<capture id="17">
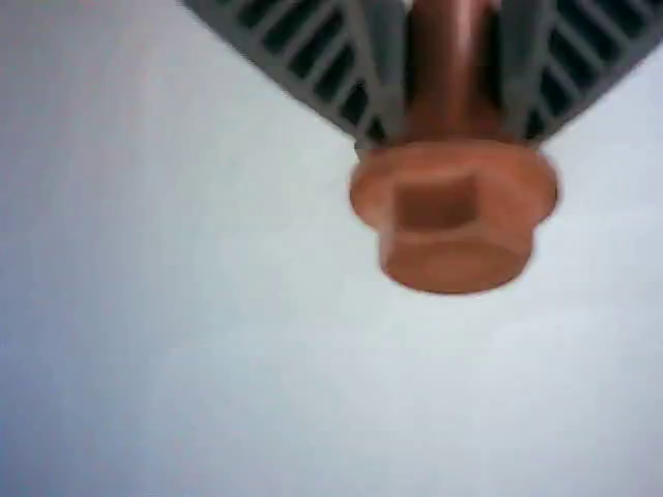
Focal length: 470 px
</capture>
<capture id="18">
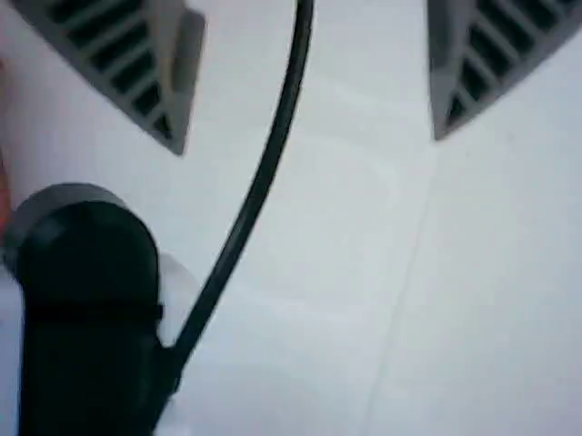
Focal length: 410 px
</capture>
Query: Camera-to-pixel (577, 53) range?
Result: ~11 in
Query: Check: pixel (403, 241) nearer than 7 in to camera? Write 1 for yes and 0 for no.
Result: 0
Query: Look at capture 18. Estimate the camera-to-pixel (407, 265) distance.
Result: ~11 in
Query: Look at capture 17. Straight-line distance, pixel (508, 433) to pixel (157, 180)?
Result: ~8 in
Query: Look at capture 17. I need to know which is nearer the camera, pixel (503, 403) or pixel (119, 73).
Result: Pixel (119, 73)
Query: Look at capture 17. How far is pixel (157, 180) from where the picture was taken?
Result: ~8 in
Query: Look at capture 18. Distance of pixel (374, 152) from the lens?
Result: ~11 in
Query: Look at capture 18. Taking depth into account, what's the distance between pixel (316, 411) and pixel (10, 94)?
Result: ~12 in
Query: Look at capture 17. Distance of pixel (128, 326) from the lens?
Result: ~9 in
